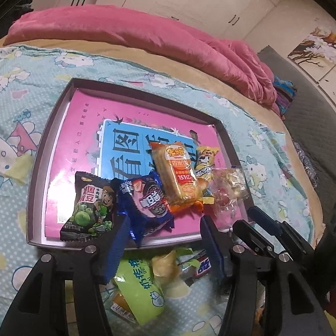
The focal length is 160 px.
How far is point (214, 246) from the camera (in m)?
0.082
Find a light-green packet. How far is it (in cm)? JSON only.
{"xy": [141, 292], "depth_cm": 11.8}
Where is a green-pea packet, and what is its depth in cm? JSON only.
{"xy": [89, 207], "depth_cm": 12.2}
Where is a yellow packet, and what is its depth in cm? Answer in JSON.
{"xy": [204, 162], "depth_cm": 23.2}
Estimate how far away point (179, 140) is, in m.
0.265
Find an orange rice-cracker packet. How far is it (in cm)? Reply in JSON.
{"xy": [178, 176], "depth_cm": 19.1}
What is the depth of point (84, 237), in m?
0.115
